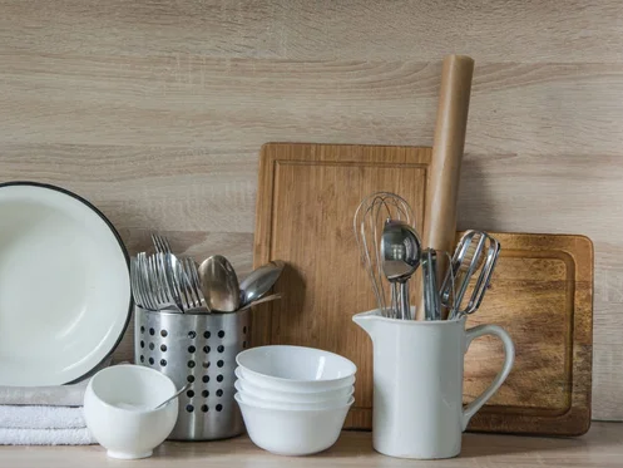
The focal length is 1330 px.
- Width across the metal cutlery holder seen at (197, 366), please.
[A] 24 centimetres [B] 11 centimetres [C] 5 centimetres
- [B] 11 centimetres
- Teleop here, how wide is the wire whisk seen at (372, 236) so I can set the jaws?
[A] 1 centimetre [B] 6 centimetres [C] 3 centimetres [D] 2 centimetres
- [B] 6 centimetres
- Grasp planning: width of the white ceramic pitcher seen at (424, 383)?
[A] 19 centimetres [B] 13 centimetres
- [B] 13 centimetres
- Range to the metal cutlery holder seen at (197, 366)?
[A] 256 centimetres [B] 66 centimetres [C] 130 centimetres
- [C] 130 centimetres
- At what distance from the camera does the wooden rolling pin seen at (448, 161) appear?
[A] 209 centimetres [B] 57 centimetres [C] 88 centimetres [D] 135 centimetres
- [D] 135 centimetres
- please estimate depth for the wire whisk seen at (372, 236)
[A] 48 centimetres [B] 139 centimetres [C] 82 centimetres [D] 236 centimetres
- [B] 139 centimetres
